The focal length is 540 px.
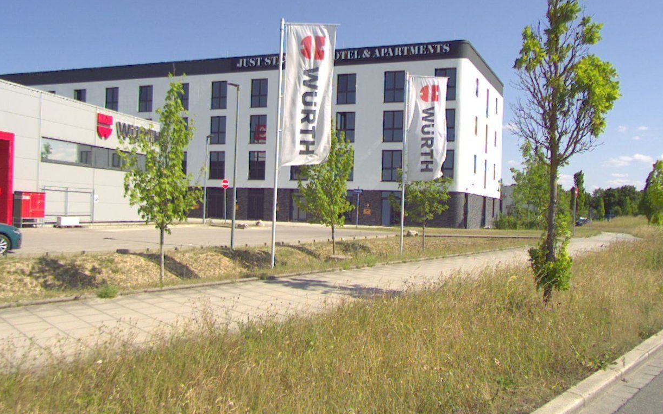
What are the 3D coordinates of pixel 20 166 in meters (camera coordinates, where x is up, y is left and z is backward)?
(1.91, 15.11, -25.28)

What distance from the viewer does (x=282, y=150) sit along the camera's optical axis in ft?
50.4

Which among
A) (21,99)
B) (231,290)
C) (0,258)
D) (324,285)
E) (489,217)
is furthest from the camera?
(489,217)

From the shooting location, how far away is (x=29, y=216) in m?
25.1

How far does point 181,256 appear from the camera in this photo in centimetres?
1739

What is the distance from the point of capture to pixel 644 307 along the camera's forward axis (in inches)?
280

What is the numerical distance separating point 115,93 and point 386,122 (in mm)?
27905

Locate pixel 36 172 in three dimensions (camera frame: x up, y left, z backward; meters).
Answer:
(1.66, 14.86, -26.22)

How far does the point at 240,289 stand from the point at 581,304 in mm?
4801

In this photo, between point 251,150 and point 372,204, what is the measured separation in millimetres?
12197

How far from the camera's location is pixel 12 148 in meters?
24.8

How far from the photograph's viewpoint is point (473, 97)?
45.2 meters

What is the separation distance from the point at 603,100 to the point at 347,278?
4.92m

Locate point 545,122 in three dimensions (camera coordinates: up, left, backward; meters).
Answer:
(1.11, -2.90, -7.56)

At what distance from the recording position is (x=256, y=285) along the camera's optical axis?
8.75 metres

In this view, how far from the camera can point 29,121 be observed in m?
25.7

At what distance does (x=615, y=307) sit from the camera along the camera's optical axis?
7360 millimetres

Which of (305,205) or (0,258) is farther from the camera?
(305,205)

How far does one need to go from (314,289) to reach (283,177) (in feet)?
129

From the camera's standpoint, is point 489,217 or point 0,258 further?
point 489,217

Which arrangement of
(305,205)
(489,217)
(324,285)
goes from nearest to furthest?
(324,285) → (305,205) → (489,217)

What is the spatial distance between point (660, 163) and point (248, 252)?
129 ft

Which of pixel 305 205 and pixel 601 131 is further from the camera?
pixel 305 205
